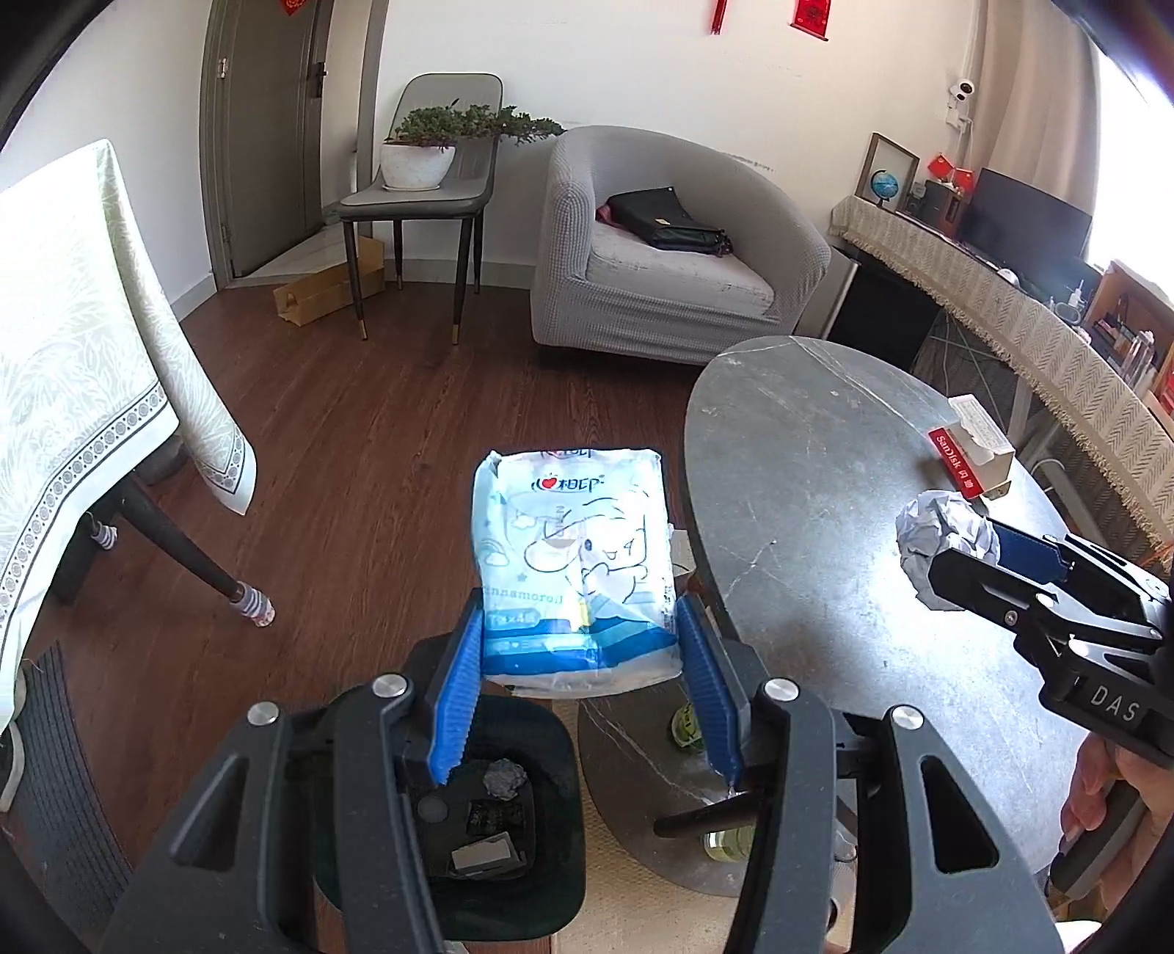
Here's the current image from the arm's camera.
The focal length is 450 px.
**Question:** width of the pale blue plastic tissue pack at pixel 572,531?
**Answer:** 5.0 centimeters

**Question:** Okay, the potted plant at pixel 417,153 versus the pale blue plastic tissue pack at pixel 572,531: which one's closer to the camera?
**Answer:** The pale blue plastic tissue pack

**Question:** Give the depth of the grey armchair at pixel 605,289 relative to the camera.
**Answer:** 96.9 centimeters

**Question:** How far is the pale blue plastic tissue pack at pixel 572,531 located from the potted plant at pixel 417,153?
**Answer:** 127.9 centimeters

